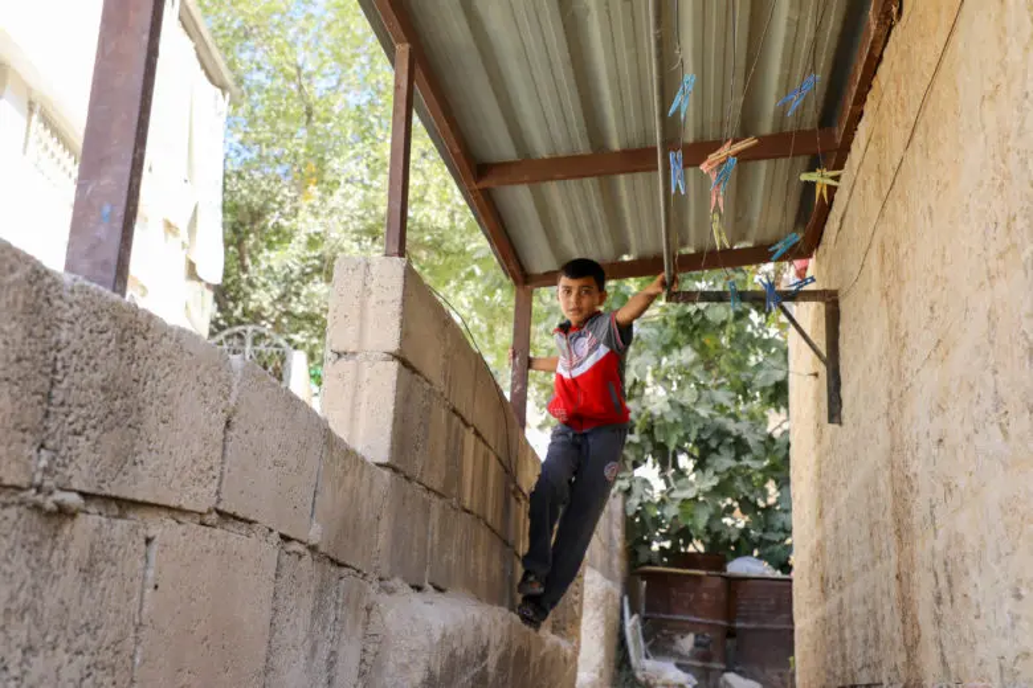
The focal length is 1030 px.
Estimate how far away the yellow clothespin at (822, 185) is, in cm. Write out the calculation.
Opposite edges: (799, 178), (841, 178)
True size ≈ 16.7 cm
Size in pixels = 841 − 799 = 42 px
Depth = focal length × true size ÷ size in pixels = 1030 × 16.7 ÷ 42 = 409.5 cm
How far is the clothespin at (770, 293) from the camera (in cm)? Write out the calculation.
Opposite edges: (764, 278), (770, 311)
True size ≈ 15.0 cm
Size in pixels = √((770 − 764)² + (311 − 278)²) = 34 px
Depth = focal length × true size ÷ size in pixels = 1030 × 15.0 ÷ 34 = 454.4 cm
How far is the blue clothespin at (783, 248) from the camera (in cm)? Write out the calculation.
Opposite edges: (771, 259), (799, 233)
True size ≈ 15.9 cm
Size in pixels = √((799 − 771)² + (259 − 233)²) = 38 px
Depth = focal length × true size ÷ size in pixels = 1030 × 15.9 ÷ 38 = 431.0 cm
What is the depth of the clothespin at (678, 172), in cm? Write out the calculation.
Opposite edges: (675, 150), (678, 193)
True size ≈ 15.6 cm
Size in pixels = √((678 − 675)² + (193 − 150)²) = 43 px
Depth = focal length × true size ÷ size in pixels = 1030 × 15.6 ÷ 43 = 373.7 cm
